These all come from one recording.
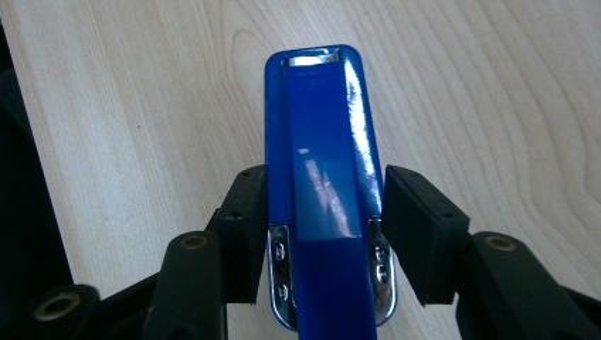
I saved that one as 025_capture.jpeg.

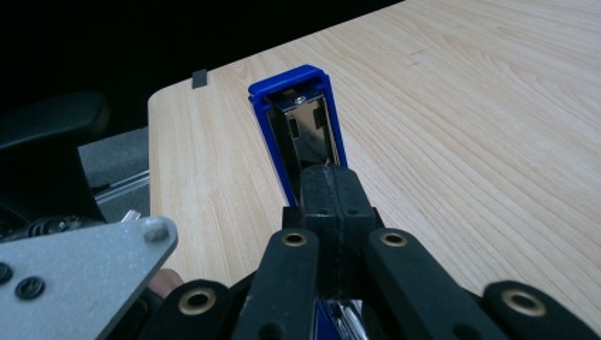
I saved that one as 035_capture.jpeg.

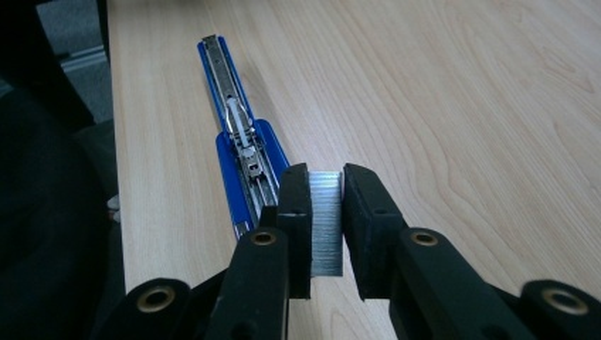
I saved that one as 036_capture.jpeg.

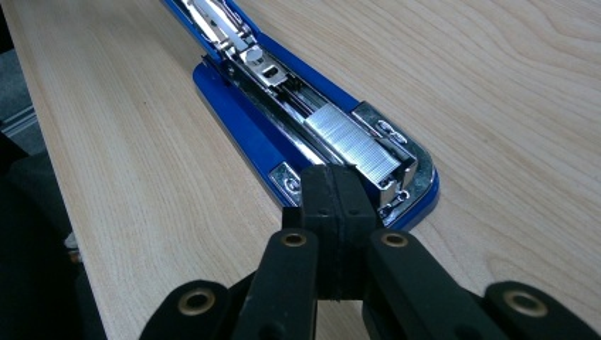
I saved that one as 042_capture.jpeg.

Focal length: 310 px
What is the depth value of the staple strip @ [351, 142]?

10.8 centimeters or so.

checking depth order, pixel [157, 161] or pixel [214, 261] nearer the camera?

Closer: pixel [214, 261]

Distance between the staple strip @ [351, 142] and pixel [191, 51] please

They're about 13.4 centimeters apart.

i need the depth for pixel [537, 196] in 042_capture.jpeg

Estimated at 12.0 centimeters.

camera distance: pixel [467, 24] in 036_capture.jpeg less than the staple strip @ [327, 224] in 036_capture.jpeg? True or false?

False.

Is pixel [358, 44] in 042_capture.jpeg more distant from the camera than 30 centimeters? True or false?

False.

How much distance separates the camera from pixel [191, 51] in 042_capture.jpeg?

Somewhere near 19.0 centimeters.

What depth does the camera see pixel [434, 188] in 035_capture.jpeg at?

I'd say 21.6 centimeters.

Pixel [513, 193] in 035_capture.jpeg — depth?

Depth: 20.1 centimeters.

